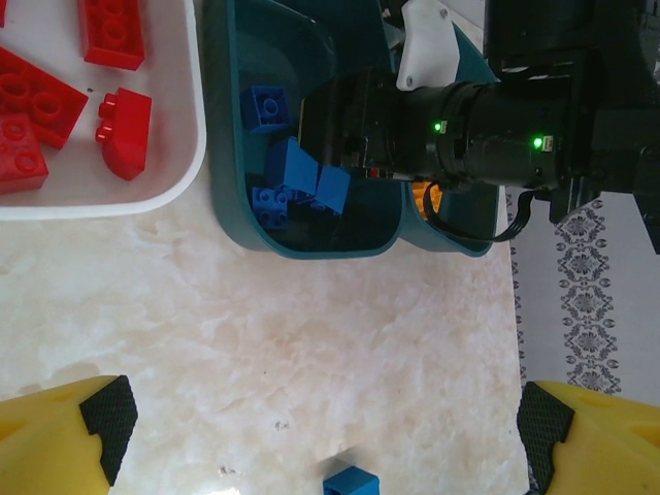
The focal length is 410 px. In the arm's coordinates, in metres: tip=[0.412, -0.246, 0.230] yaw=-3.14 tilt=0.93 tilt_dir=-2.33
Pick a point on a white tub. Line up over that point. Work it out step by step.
White tub: pixel (193, 155)
Spot straight below the gripper: (92, 345)
Error right in the image ≈ 0.026 m
Error up in the image ≈ 0.110 m
Image right, in the arm's axes = (cos(yaw), sin(yaw)) = (cos(-3.14), sin(-3.14)) = (-1.000, -0.002)
Image up, in the arm's axes = (-sin(yaw), cos(yaw)) = (0.002, -1.000)
Move = error right * image right + error up * image up = 0.026 * (-1.000, -0.002) + 0.110 * (0.002, -1.000) = (-0.026, -0.110) m
New position = tip + move = (0.412, -0.246) + (-0.026, -0.110) = (0.386, -0.356) m
Distance to move = sqrt((-0.026)^2 + (-0.110)^2) = 0.113 m
Lined up already (within 0.02 m)? 0.113 >= 0.02, so no
